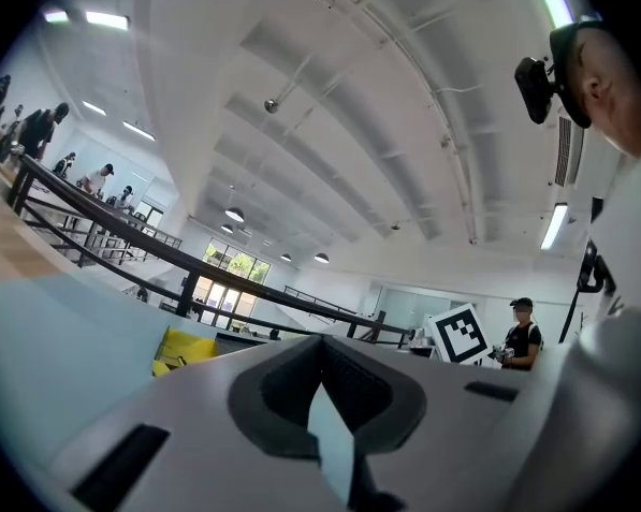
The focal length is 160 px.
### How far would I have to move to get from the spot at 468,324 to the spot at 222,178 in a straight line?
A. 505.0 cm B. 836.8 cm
A

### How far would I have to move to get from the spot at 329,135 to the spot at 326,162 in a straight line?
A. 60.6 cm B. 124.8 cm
A

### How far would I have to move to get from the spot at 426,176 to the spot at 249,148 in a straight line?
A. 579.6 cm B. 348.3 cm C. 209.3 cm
B

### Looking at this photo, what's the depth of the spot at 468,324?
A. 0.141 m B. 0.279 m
A

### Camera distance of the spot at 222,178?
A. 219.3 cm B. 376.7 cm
B

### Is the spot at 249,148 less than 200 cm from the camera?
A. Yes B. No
B

